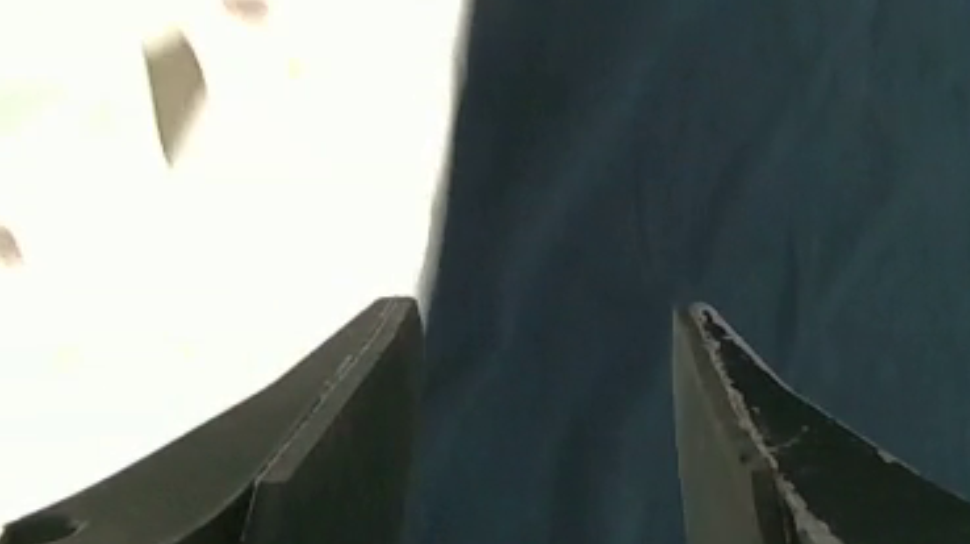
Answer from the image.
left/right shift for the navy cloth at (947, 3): right 110 mm
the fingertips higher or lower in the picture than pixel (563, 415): higher
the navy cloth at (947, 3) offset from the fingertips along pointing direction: 148 mm
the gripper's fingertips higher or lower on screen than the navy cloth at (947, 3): lower
